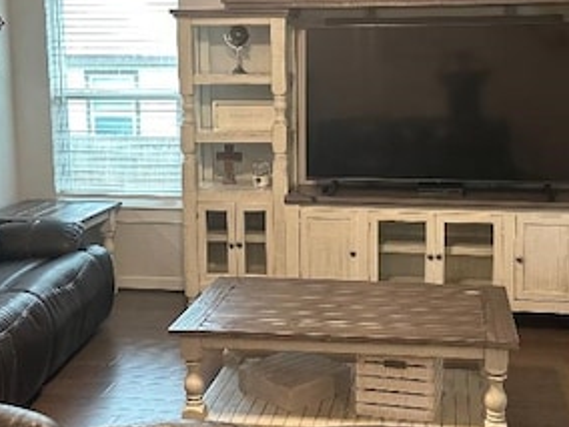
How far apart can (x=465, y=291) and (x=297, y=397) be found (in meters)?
0.86

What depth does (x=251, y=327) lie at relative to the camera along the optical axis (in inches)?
136

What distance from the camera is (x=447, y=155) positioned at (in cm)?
509

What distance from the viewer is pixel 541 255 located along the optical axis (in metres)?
4.84

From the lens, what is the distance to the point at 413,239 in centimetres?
511

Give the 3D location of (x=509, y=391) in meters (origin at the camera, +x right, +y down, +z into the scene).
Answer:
(1.02, 0.80, 4.08)

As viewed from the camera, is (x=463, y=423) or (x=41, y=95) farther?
(x=41, y=95)

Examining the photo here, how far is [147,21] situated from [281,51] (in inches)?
42.4

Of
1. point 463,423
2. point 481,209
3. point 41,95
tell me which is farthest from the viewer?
point 41,95

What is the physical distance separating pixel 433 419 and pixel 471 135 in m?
2.06

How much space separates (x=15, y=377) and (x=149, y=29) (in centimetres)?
267

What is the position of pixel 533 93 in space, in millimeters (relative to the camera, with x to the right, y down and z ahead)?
(1371, -661, 4901)

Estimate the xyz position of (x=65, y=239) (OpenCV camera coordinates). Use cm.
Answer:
(-114, 13, 475)

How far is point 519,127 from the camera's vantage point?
4962 millimetres

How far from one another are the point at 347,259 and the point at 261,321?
1.64 m

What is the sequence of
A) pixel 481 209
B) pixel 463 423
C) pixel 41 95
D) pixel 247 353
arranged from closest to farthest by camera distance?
pixel 463 423 < pixel 247 353 < pixel 481 209 < pixel 41 95

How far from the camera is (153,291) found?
5.82 m

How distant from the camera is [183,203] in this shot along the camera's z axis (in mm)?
5432

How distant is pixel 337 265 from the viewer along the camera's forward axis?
512 cm

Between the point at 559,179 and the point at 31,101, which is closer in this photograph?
the point at 559,179

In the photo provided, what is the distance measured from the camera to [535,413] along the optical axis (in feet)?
12.6

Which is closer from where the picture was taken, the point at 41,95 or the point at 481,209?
the point at 481,209

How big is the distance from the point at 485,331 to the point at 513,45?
2117 millimetres
